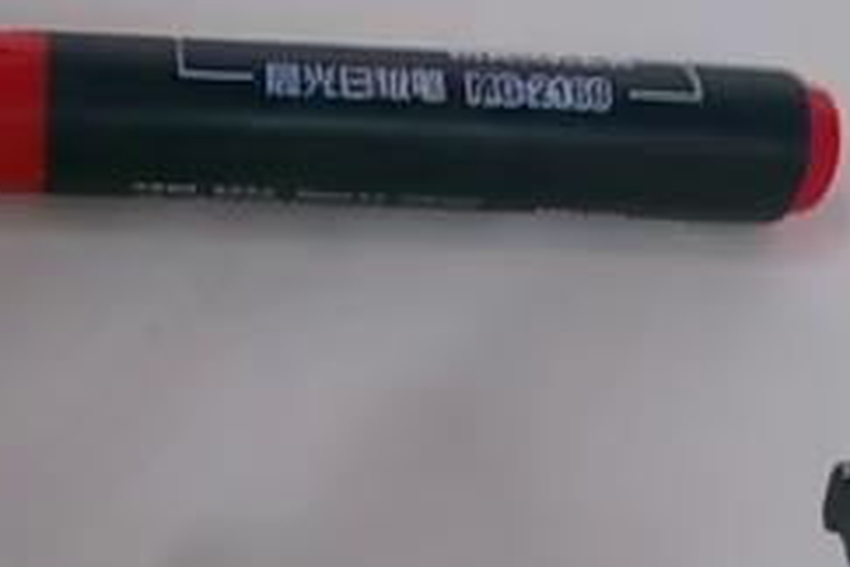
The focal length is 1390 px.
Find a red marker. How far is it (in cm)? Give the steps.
Pixel: (281, 124)
Endpoints: (286, 202), (293, 45)
Size in the image = √((293 - 286)² + (202 - 45)²) = 157 px
Actual size ≈ 1.6 cm
Depth = focal length · actual size / size in the image = 1390 · 1.6 / 157 = 14.2 cm
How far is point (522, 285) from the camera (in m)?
0.153
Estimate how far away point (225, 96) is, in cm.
14.3
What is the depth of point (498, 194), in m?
0.152
